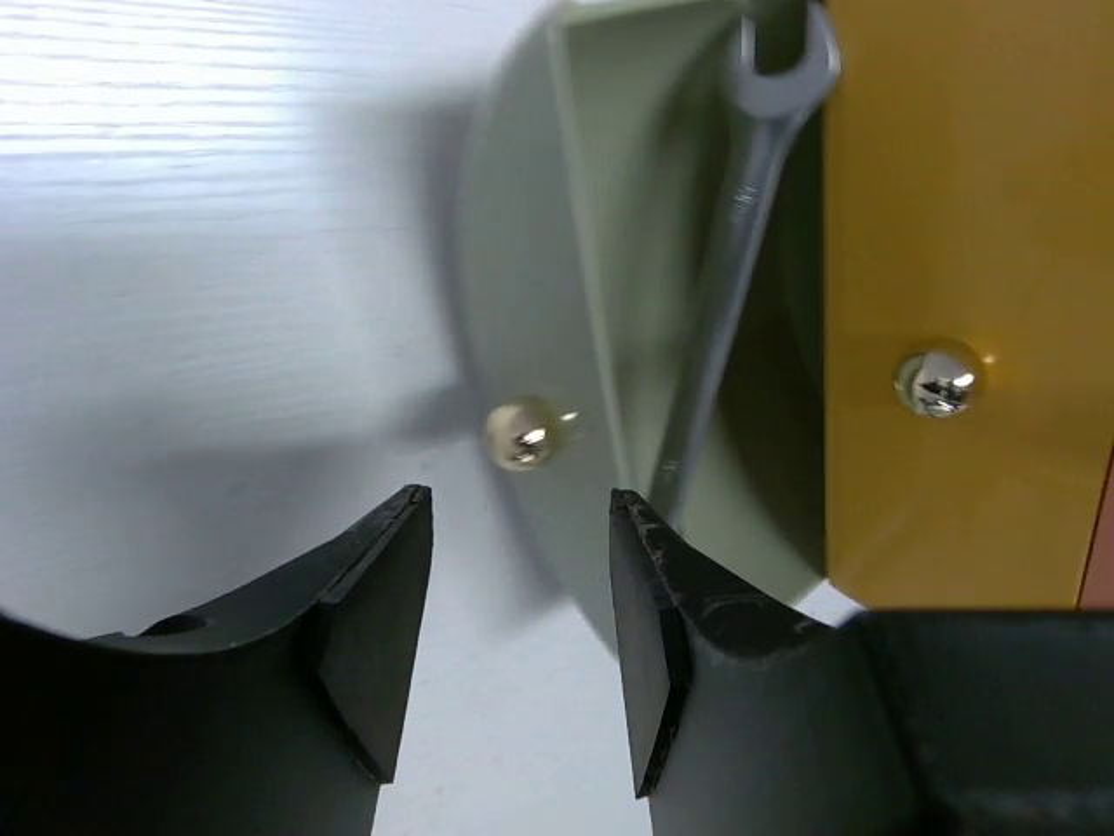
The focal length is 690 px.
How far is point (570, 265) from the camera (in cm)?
16.7
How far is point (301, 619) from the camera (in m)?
0.078
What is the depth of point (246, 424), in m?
0.215
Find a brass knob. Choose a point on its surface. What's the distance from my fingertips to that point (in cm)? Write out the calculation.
Where the fingertips would meet: pixel (519, 501), depth ≈ 14.9 cm
Brass knob: pixel (523, 431), depth ≈ 20.1 cm
Ahead = object depth - fingertip depth = 20.1 - 14.9 = 5.2 cm
Right of the fingertips ≈ -0.1 cm
Down from the fingertips ≈ -1.5 cm
Total distance = √(ahead² + right² + down²) = √(5.2² + (-0.1)² + (-1.5)²) = 5.4 cm
